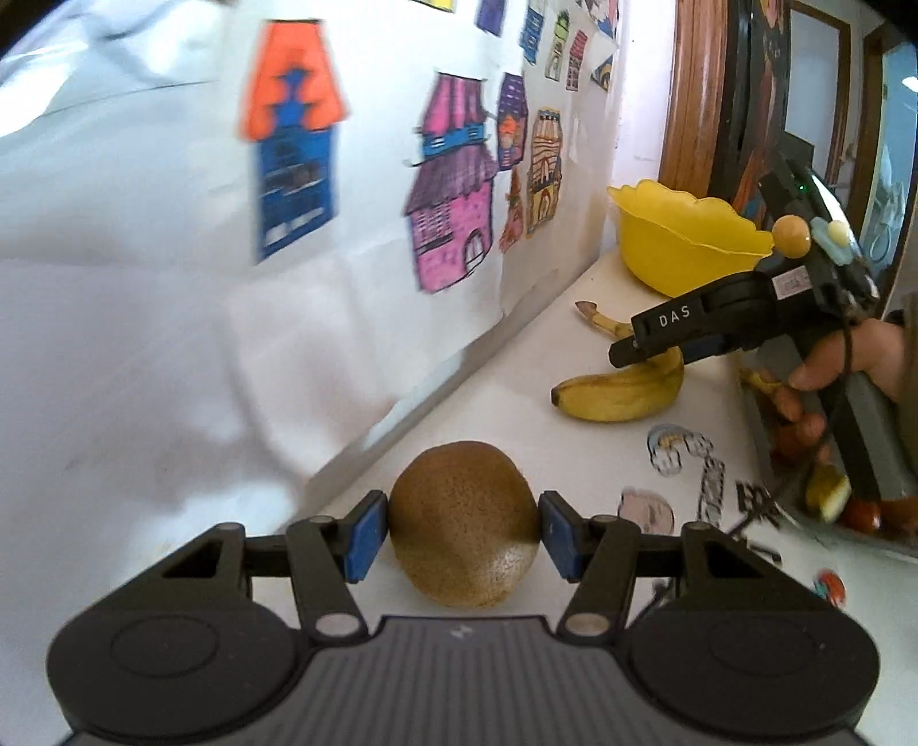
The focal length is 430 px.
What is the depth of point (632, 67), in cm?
42.9
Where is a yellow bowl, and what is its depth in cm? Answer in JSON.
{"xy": [683, 242], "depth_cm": 37.2}
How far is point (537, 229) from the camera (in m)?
0.31
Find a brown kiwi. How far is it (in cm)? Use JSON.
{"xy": [463, 514], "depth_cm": 12.6}
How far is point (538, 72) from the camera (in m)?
0.23
